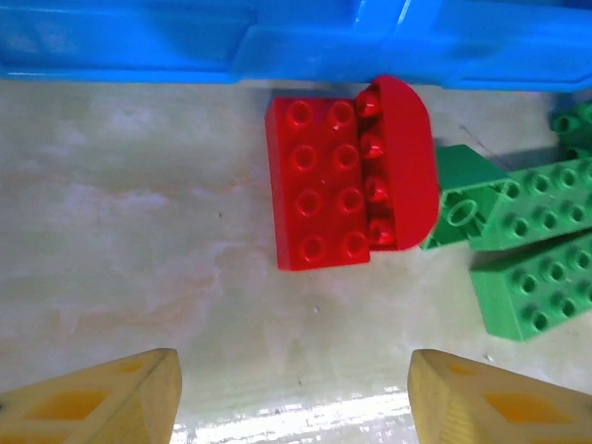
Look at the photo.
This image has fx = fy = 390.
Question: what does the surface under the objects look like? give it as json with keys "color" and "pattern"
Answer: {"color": "beige-grey", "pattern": "marbled"}

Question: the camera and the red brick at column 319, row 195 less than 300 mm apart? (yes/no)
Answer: Yes

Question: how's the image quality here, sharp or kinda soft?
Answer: a bit soft and grainy

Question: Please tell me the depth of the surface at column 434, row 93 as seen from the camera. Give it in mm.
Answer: 182

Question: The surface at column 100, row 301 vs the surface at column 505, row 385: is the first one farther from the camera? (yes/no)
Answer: Yes

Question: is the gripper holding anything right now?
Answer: no, its fingers are open with nothing between them.

